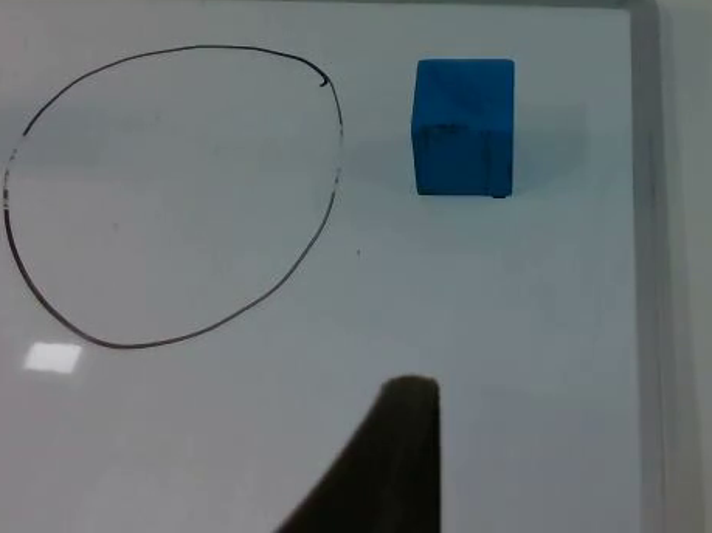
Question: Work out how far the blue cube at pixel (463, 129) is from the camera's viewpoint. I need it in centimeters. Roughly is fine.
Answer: 45 centimeters.

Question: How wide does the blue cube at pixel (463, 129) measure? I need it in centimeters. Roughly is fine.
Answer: 5 centimeters.

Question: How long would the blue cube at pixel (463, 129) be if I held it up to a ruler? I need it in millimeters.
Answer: 69 millimeters.

